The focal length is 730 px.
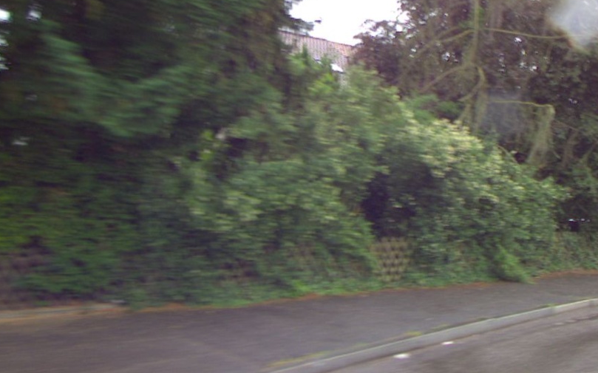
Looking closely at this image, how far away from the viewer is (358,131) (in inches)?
394

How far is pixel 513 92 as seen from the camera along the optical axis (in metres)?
14.4

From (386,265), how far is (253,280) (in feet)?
7.89

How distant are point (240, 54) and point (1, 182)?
4.34 metres

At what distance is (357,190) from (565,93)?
5.02 meters

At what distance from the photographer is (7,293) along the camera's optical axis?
7.23 metres

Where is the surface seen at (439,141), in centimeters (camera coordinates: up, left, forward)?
(61, -202, 1059)

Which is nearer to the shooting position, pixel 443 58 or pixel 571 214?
pixel 443 58

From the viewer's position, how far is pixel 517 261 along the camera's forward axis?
12.9 metres

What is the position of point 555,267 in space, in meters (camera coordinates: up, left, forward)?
(-1.44, -4.77, 13.62)

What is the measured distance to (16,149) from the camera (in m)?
7.38

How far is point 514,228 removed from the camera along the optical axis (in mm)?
12151

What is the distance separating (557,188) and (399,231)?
356 centimetres

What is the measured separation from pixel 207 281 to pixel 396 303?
2.34 m

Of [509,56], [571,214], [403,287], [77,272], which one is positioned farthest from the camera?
[571,214]

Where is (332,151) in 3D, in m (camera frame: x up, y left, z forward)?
(0.47, -0.45, 10.09)

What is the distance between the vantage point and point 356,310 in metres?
8.39

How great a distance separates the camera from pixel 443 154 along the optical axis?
1057 centimetres

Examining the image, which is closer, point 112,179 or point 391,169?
point 112,179

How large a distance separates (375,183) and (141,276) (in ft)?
16.5

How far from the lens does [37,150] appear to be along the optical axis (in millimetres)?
7402

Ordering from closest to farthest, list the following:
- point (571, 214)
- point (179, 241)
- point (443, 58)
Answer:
point (179, 241)
point (443, 58)
point (571, 214)
